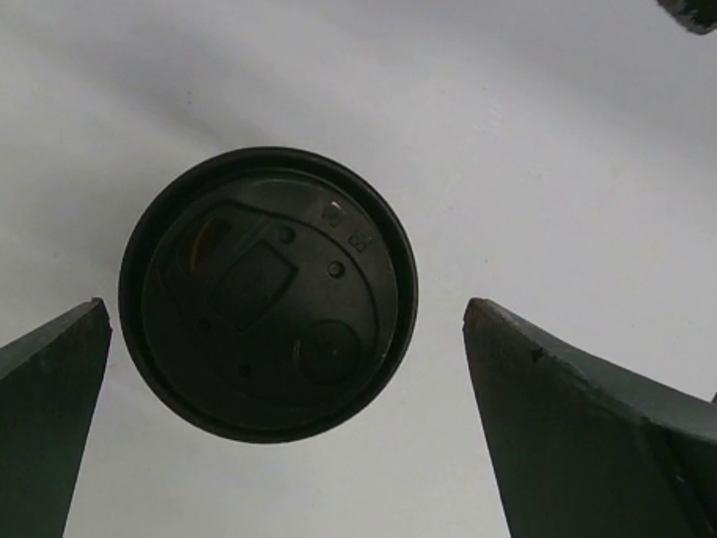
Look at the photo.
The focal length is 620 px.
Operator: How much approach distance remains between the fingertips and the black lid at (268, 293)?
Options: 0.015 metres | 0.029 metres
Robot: 0.015 metres
